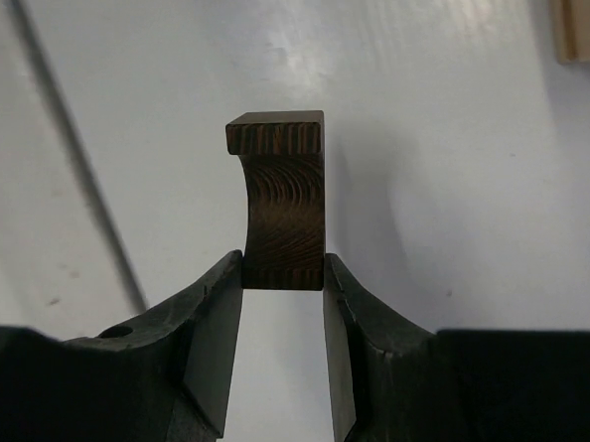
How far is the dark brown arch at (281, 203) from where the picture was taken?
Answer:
Around 14.7 centimetres.
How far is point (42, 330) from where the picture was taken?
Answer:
Around 31.0 centimetres.
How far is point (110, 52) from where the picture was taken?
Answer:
Around 22.5 centimetres.
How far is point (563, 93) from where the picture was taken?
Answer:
Around 16.1 centimetres.
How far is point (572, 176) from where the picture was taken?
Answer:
Around 16.9 centimetres.
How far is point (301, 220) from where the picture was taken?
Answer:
Around 14.6 centimetres.
